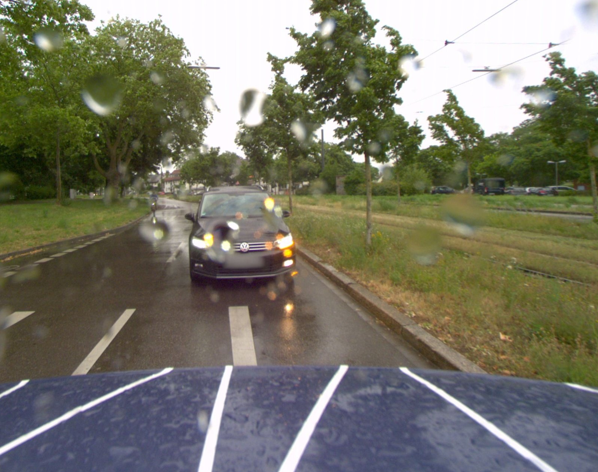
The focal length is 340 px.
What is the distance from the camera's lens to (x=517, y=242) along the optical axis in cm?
1061

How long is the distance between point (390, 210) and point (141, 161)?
87.6 ft

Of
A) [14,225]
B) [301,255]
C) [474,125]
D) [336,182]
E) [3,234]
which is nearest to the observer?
[301,255]

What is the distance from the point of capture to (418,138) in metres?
22.8

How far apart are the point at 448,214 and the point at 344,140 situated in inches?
539

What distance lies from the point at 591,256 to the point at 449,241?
9.28 feet

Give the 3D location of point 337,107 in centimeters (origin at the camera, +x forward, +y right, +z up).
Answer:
(696, 73, 263)

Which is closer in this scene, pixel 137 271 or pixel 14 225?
pixel 137 271

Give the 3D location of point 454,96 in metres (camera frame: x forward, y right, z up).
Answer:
(18.53, 7.62, 7.16)

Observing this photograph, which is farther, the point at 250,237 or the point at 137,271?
the point at 137,271

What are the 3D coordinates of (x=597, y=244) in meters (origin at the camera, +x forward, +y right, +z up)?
(11.40, 7.93, -0.10)

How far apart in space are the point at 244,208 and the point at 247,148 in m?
13.4

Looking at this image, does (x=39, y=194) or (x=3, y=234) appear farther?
(x=39, y=194)

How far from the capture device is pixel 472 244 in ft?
35.8

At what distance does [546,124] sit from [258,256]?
13.2 m

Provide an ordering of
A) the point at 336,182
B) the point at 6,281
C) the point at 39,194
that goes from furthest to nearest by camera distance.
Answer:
the point at 336,182, the point at 39,194, the point at 6,281

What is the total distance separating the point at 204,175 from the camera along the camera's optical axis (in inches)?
1514

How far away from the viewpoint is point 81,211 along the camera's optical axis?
18852mm

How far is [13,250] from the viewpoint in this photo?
8.11 m

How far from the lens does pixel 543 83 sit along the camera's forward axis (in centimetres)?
1470

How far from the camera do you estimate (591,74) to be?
526 inches

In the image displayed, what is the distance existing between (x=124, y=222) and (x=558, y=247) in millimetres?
16282

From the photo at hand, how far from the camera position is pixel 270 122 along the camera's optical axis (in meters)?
13.2
